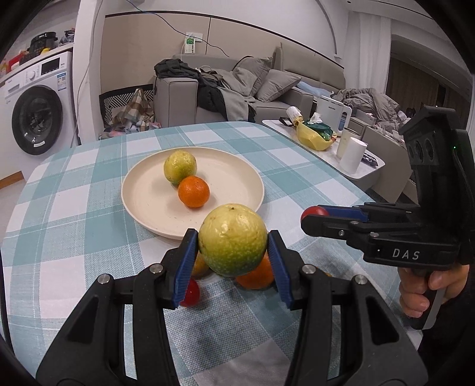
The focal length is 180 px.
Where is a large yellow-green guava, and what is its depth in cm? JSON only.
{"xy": [233, 239], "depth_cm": 10.0}
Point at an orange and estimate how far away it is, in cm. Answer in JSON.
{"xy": [194, 191], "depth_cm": 21.6}
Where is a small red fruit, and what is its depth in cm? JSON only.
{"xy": [191, 292], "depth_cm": 12.5}
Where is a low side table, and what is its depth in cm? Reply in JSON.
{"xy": [365, 167], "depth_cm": 65.8}
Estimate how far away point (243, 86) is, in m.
1.270
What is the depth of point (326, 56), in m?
2.082
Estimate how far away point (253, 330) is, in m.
0.123
